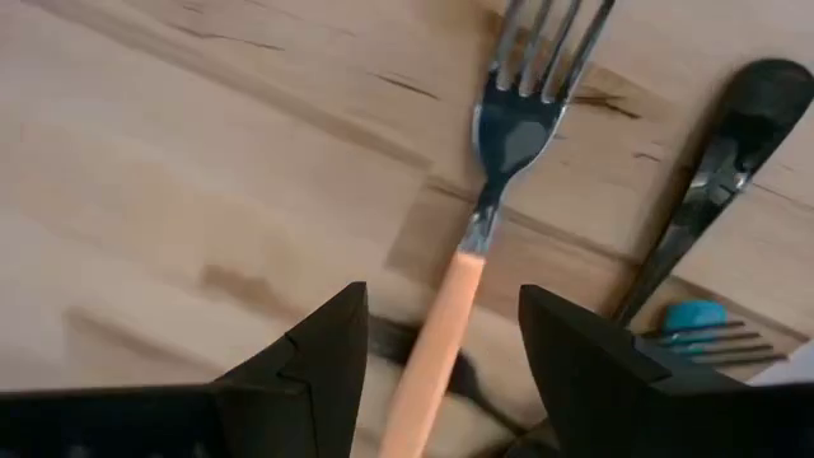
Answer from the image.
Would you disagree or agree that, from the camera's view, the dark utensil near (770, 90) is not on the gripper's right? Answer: Disagree
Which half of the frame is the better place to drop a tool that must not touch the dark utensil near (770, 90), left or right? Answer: Left
